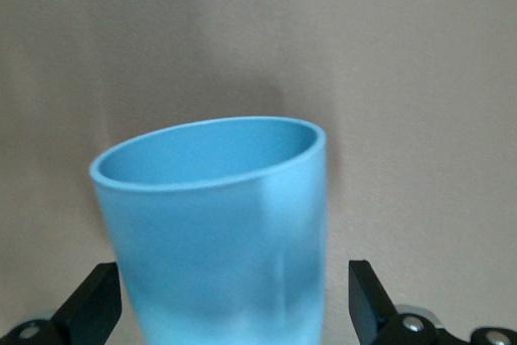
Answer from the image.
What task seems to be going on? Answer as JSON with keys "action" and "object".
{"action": "approaching to grasp or just released", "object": "blue cup"}

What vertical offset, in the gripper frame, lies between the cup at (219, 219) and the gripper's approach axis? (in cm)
up by 3.8 centimetres

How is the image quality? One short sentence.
The image is slightly soft and grainy, with dim, diffuse lighting.

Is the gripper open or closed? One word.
Open

